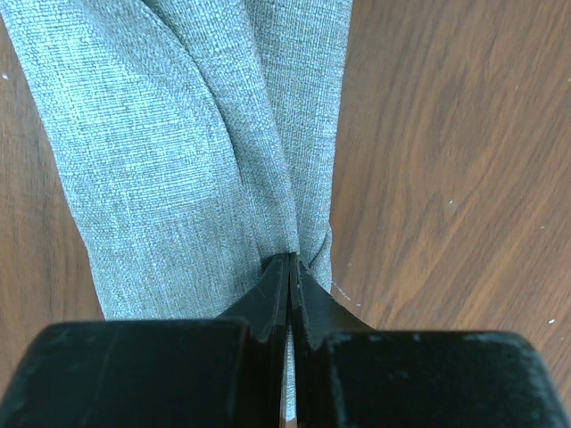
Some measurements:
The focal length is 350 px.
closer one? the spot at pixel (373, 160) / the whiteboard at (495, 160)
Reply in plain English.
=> I don't see a whiteboard.
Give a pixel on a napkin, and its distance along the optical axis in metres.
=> (161, 152), 0.114 m
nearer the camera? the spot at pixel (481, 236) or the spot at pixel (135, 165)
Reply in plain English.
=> I'd say the spot at pixel (135, 165).
